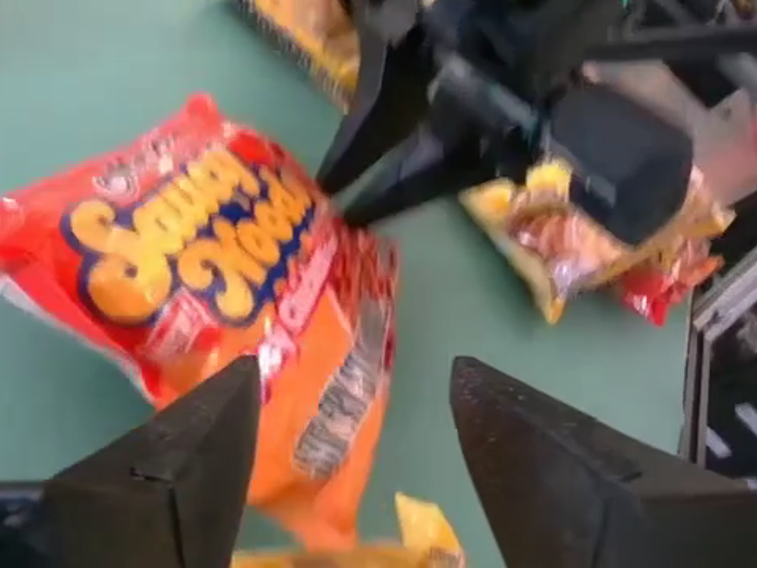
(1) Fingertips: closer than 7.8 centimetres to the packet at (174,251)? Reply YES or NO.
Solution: YES
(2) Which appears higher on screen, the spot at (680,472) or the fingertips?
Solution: the fingertips
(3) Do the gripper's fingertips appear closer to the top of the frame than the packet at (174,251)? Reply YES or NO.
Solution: NO
